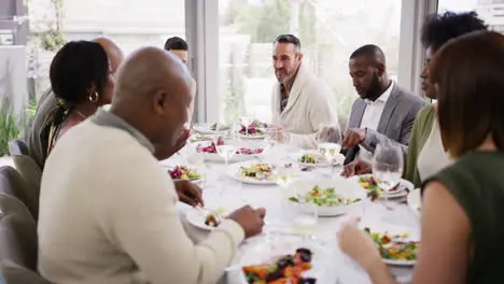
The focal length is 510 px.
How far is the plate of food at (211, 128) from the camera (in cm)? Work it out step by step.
Endpoints: (192, 129), (230, 127)
Actual size ≈ 25.8 cm
Size in pixels = sqrt((230 - 192)^2 + (129 - 127)^2) = 38 px
Distance = focal length * actual size / size in pixels = 510 * 25.8 / 38 = 346.3 cm
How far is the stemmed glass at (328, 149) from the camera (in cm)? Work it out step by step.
Endpoints: (326, 125), (331, 167)
Actual size ≈ 19.6 cm
Size in pixels = sqrt((331 - 326)^2 + (167 - 125)^2) = 42 px
Distance = focal length * actual size / size in pixels = 510 * 19.6 / 42 = 238.0 cm
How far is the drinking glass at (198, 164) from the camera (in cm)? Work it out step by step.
Endpoints: (194, 143), (203, 188)
Actual size ≈ 21.0 cm
Size in pixels = sqrt((203 - 194)^2 + (188 - 143)^2) = 46 px
Distance = focal length * actual size / size in pixels = 510 * 21.0 / 46 = 232.8 cm
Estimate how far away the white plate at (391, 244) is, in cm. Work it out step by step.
Endpoints: (366, 232), (418, 240)
Actual size ≈ 16.5 cm
Size in pixels = sqrt((418 - 366)^2 + (240 - 232)^2) = 53 px
Distance = focal length * actual size / size in pixels = 510 * 16.5 / 53 = 158.8 cm
